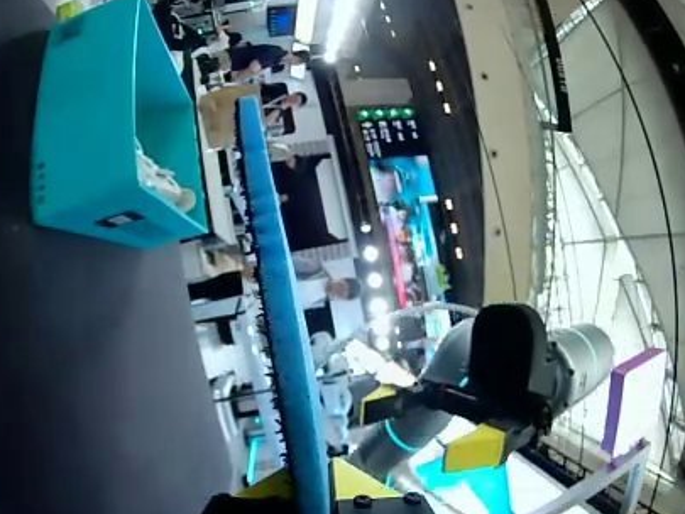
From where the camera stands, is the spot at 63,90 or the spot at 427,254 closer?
the spot at 63,90
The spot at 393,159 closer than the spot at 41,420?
no
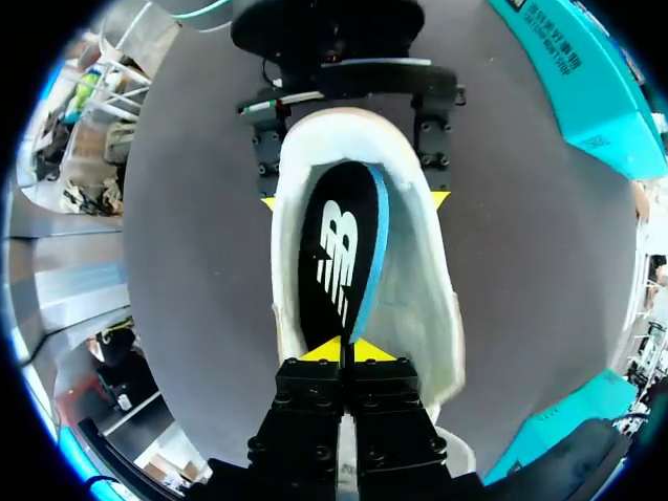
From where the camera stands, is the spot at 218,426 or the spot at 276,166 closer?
the spot at 276,166
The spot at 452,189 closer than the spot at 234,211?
yes
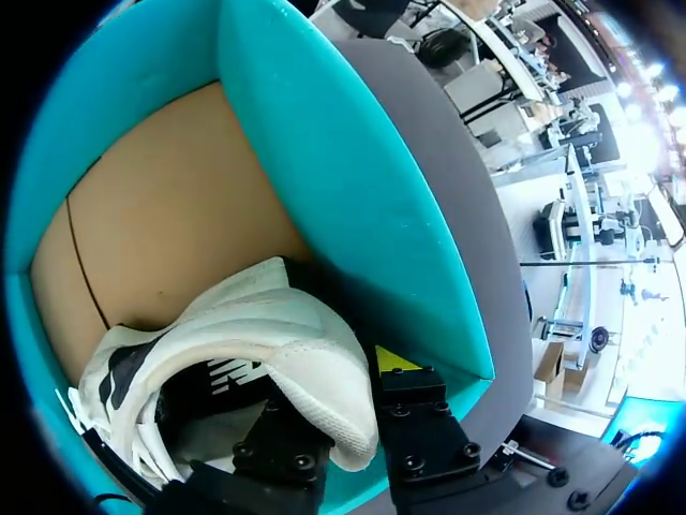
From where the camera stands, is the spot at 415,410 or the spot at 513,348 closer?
the spot at 415,410
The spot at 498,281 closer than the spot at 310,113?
no
